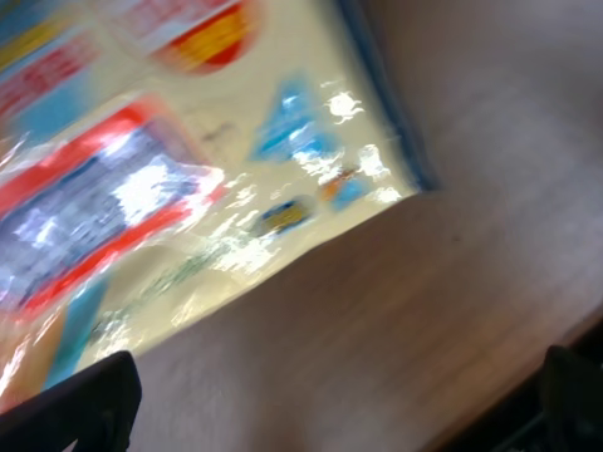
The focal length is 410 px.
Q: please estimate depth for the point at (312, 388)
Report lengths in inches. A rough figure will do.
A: 9
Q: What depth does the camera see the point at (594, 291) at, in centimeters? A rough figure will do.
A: 25
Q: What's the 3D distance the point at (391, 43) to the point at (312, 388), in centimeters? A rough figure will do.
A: 19
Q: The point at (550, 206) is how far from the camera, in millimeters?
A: 213
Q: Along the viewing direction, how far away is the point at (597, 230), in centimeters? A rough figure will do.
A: 23
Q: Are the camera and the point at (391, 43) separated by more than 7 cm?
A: yes
